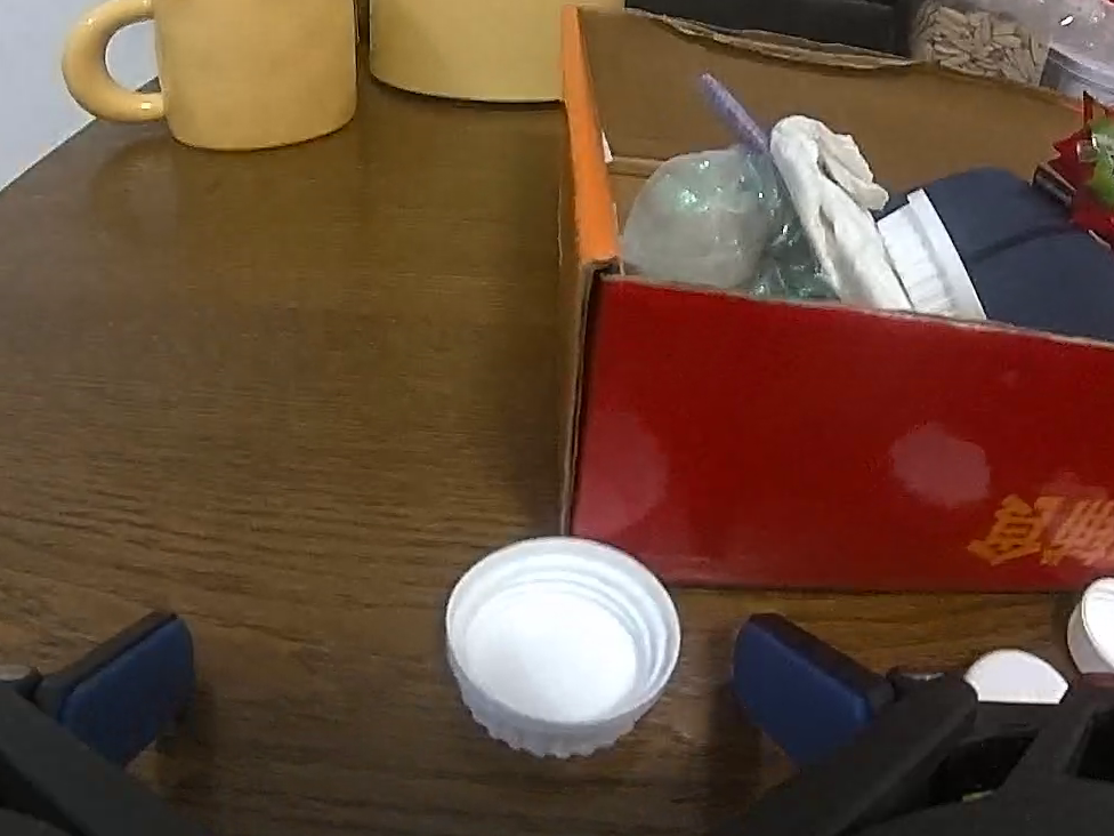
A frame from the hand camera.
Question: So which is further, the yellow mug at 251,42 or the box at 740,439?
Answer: The yellow mug is further away.

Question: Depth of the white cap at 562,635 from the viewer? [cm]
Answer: It's 14.6cm away.

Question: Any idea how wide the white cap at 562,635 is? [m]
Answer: Around 0.041m, I'd say.

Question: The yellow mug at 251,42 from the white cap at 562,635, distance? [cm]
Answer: 29.9cm or so.

